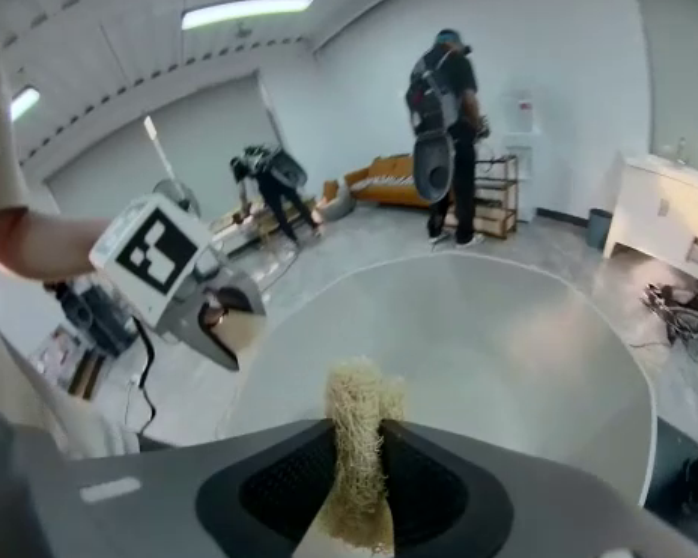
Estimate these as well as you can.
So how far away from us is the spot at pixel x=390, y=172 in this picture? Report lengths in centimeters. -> 317.7
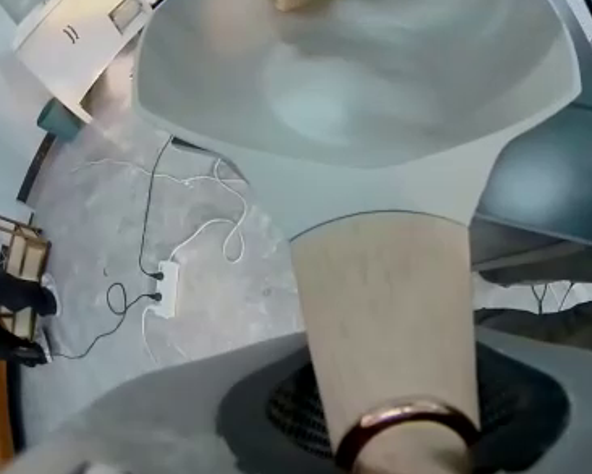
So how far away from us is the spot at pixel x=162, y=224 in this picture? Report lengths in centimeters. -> 116.5
